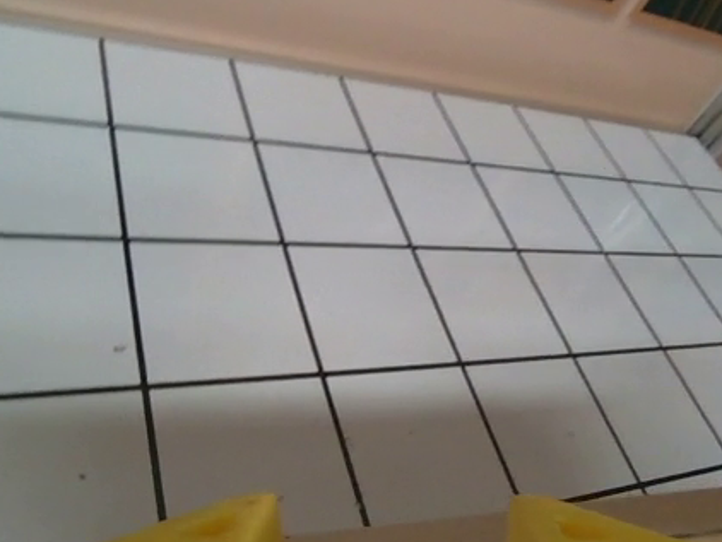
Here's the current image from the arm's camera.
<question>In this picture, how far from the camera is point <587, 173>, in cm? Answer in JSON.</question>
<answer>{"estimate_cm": 67.1}</answer>
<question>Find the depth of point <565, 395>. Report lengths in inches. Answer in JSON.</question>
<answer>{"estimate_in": 18.0}</answer>
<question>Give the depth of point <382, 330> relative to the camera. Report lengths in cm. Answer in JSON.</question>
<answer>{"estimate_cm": 43.4}</answer>
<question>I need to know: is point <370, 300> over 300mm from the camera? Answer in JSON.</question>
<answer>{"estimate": true}</answer>
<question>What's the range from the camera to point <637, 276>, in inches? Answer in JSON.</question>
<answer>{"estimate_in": 23.1}</answer>
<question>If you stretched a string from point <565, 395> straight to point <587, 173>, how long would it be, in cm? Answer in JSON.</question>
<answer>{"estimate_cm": 29.4}</answer>
